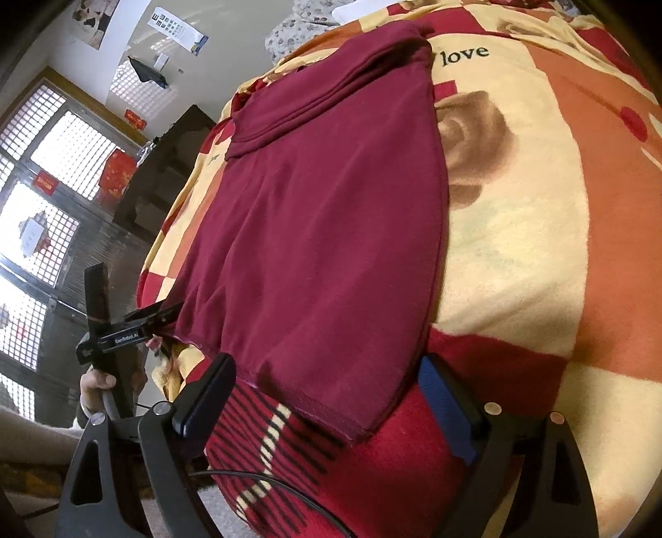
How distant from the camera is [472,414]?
0.210 ft

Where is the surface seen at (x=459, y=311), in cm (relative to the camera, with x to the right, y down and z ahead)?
(6.3, 1.2, 10.8)

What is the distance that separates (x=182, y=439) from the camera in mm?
60

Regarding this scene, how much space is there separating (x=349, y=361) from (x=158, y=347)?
27.1cm

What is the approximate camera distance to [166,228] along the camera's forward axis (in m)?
0.495

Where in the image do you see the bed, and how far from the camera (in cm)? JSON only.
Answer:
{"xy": [538, 206], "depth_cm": 9.7}

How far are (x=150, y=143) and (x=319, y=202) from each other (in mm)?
2152

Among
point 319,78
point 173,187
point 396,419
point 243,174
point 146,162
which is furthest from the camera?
point 173,187

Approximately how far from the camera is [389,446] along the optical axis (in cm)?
9.9

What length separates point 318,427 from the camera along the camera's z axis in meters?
0.123

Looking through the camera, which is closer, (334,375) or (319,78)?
(334,375)

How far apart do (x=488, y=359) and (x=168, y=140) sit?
2002 mm

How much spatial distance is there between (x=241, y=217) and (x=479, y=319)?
0.848ft

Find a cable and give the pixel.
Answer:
[277, 481]

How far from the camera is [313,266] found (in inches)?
6.82

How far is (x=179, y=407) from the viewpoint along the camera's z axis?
6.9cm

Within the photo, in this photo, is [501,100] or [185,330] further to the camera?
[185,330]

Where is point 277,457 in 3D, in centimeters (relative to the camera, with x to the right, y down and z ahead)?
(-3.1, 10.7, 13.0)

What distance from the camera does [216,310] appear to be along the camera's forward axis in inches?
8.59
